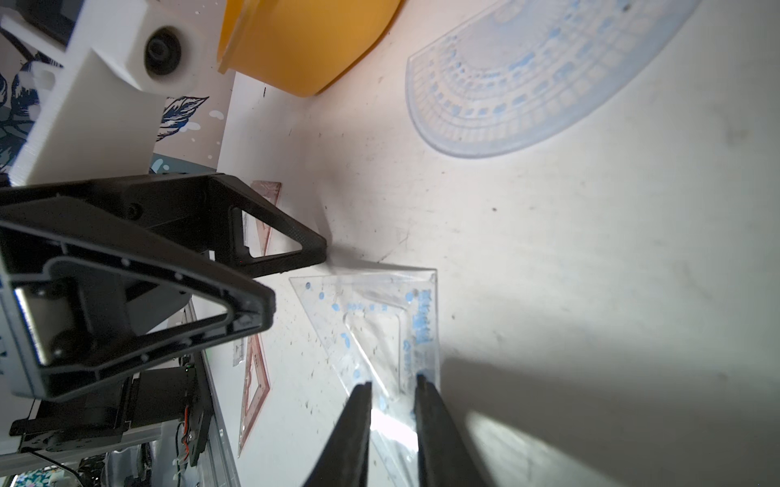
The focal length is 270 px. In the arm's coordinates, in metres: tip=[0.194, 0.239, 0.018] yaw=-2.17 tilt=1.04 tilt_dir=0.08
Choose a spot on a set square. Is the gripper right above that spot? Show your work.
Set square: at (422, 333)
Spot straight below the gripper: (416, 391)
Offset right in the picture ≈ 0.004 m
Offset up in the picture ≈ 0.020 m
Picture right, in the arm's axes = (cos(yaw), sin(yaw)) = (cos(-2.17), sin(-2.17)) = (-0.564, -0.826)
Picture up, in the arm's axes = (-sin(yaw), cos(yaw)) = (0.826, -0.564)
Move = offset right × picture right + offset up × picture up = 0.004 × (-0.564, -0.826) + 0.020 × (0.826, -0.564) = (0.014, -0.015) m
Goal = tip + move = (0.194, 0.239) + (0.014, -0.015) = (0.208, 0.224) m
Distance to move = √(0.014² + (-0.015)²) = 0.021 m
Lined up (within 0.02 m)? 0.021 ≥ 0.02, so no
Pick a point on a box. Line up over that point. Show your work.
Box: at (304, 46)
Spot straight below the gripper: (416, 391)
Offset right in the picture ≈ -0.049 m
Offset up in the picture ≈ 0.165 m
Picture right, in the arm's axes = (cos(yaw), sin(yaw)) = (cos(-2.17), sin(-2.17)) = (-0.564, -0.826)
Picture up, in the arm's axes = (-sin(yaw), cos(yaw)) = (0.826, -0.564)
Move = offset right × picture right + offset up × picture up = -0.049 × (-0.564, -0.826) + 0.165 × (0.826, -0.564) = (0.164, -0.053) m
Goal = tip + move = (0.194, 0.239) + (0.164, -0.053) = (0.358, 0.186) m
Distance to move = √(0.164² + (-0.053)²) = 0.172 m
Lined up to begin with (within 0.02 m)? 0.172 ≥ 0.02, so no
